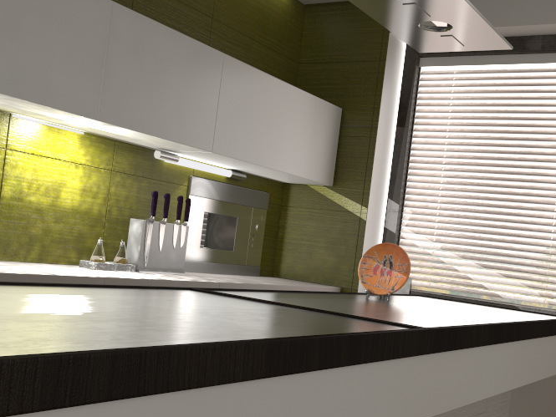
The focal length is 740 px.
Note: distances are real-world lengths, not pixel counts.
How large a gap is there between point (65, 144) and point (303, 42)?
181 cm

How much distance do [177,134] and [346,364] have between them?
6.45 feet

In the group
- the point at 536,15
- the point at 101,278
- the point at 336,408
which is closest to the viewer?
the point at 336,408

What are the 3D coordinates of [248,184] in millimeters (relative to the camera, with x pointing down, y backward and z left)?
(-129, -4015, 157)

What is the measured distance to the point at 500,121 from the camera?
539 inches

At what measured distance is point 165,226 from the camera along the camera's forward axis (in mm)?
3282

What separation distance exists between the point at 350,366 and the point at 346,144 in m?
2.92

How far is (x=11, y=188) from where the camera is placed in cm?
280

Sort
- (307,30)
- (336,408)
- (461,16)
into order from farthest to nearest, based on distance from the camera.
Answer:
(307,30) > (461,16) > (336,408)

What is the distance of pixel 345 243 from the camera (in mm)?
4026

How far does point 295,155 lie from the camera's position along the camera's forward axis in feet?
12.3

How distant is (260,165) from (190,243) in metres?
0.52

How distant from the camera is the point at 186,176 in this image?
11.8ft

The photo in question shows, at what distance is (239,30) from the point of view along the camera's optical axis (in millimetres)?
3855

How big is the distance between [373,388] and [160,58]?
194 cm

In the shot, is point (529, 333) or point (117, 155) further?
point (117, 155)

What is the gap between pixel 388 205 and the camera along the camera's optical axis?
408 centimetres

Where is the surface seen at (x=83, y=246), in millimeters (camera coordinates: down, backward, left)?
(161, -3100, 806)

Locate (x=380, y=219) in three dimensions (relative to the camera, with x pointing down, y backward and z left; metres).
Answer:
(0.06, -4.12, -0.57)

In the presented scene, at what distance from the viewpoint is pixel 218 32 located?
3.72 metres

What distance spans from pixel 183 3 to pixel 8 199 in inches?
50.5

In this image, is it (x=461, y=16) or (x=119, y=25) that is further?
(x=119, y=25)

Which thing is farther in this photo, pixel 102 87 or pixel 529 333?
pixel 102 87
